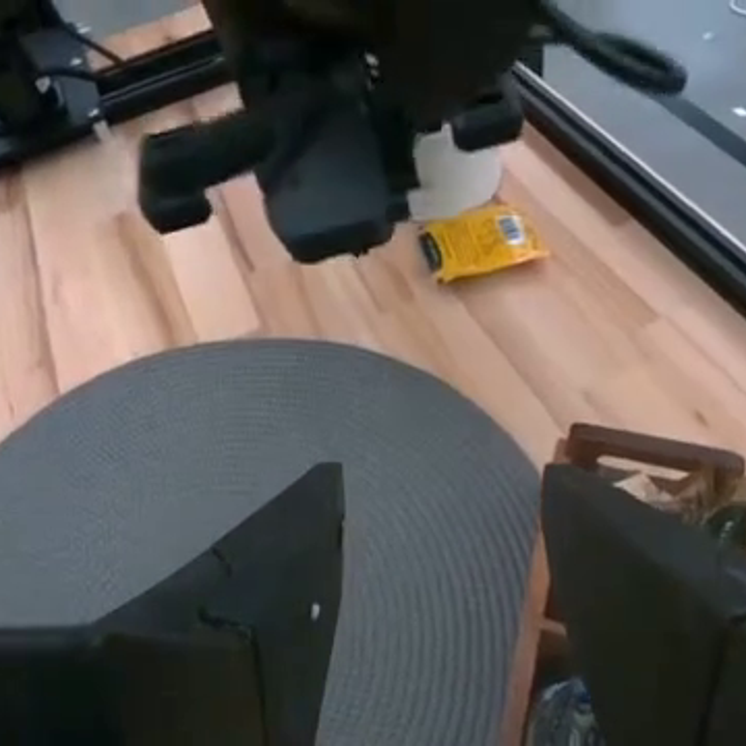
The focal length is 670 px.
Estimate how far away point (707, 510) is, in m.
0.251
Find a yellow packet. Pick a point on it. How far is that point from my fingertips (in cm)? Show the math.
Where the fingertips would meet: at (451, 490), depth ≈ 10.9 cm
Yellow packet: at (481, 241), depth ≈ 44.0 cm
Ahead = object depth − fingertip depth = 44.0 − 10.9 = 33.1 cm
Right of the fingertips ≈ 5.2 cm
Down from the fingertips ≈ -10.7 cm
Distance = √(ahead² + right² + down²) = √(33.1² + 5.2² + (-10.7)²) = 35.2 cm
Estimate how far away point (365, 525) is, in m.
0.341
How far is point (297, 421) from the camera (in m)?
0.384
